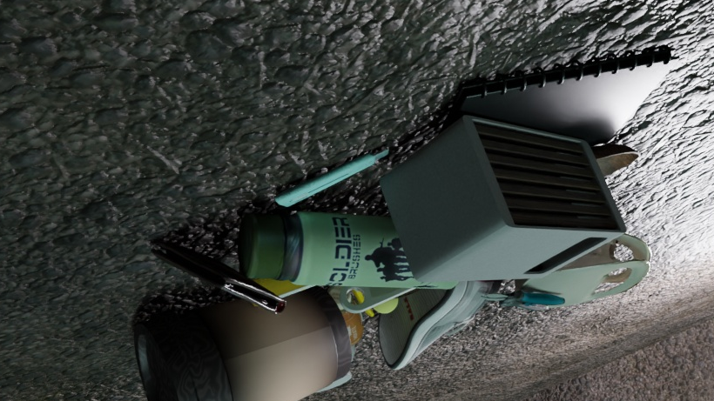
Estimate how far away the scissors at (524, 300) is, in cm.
117.0
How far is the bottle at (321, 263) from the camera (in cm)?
90.5
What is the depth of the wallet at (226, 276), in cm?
81.6
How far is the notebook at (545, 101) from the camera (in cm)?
80.6
